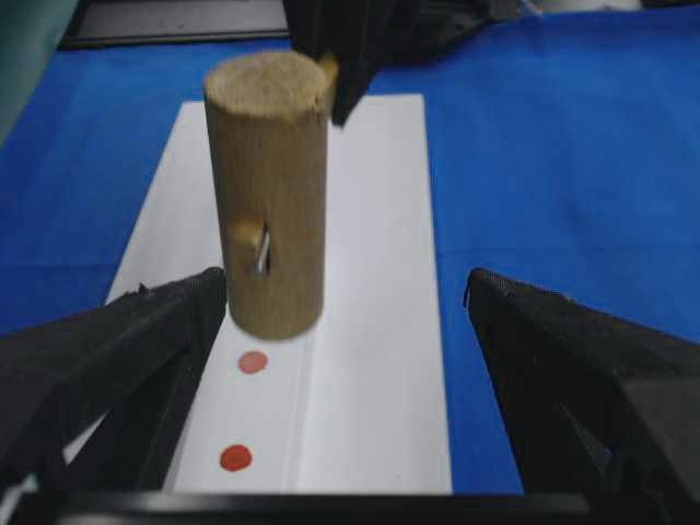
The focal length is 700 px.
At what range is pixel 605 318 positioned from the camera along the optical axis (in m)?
0.12

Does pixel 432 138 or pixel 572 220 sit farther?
pixel 432 138

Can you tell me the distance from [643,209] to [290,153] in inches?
15.83

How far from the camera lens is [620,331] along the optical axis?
112mm

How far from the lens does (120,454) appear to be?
5.03 inches

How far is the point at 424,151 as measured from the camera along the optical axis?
1.860 feet

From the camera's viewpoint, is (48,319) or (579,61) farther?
(579,61)

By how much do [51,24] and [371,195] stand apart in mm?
435

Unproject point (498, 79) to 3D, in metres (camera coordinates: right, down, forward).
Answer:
(0.148, -0.166, 0.644)

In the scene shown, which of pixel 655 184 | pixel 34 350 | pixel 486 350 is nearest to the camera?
pixel 34 350

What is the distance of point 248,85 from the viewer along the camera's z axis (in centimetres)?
17.9

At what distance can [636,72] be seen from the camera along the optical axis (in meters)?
0.64

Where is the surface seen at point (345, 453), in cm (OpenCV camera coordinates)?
(0.4, 10.4, 37.4)

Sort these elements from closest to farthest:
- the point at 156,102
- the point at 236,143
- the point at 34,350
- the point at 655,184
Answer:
the point at 34,350 < the point at 236,143 < the point at 655,184 < the point at 156,102

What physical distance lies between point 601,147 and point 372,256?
223 mm

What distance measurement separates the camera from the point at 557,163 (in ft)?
1.80

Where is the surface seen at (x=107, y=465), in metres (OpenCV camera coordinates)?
(-0.042, 0.038, 0.126)

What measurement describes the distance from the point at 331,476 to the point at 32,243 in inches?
11.90

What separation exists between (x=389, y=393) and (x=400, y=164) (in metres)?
0.22

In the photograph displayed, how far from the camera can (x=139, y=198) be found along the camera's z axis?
0.55 metres

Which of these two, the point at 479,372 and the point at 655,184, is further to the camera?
the point at 655,184

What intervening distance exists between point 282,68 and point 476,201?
14.07 inches

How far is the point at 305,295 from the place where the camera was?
21.1cm
